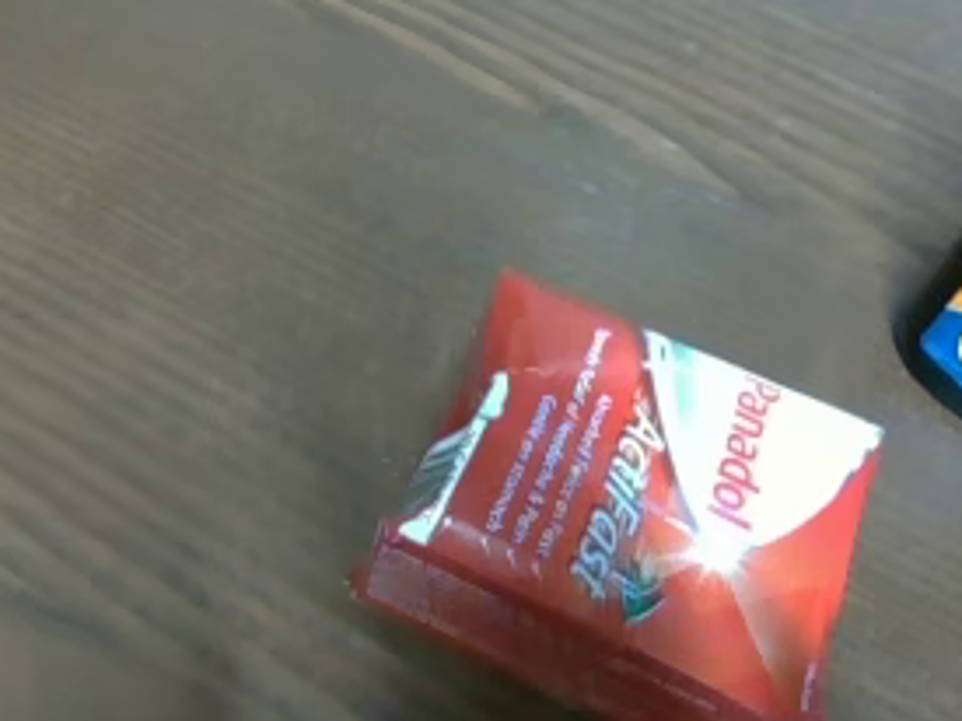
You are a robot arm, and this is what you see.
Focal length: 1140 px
Q1. how wide the red box is? I need it in mm.
A1. 78 mm

Q2. Where along the depth axis is the red box, counting from the camera? I need it in mm.
A2. 203 mm

